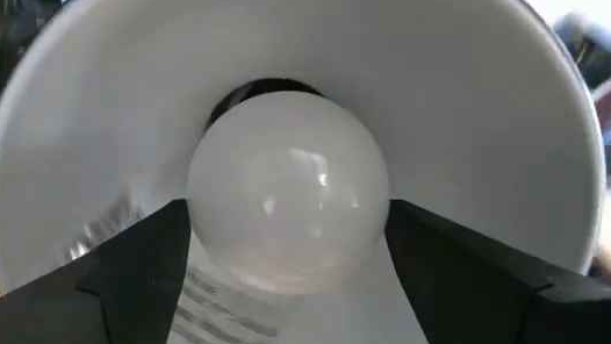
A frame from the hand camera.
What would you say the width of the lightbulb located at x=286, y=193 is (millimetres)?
Roughly 54 mm.
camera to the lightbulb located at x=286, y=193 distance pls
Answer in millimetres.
Roughly 94 mm.
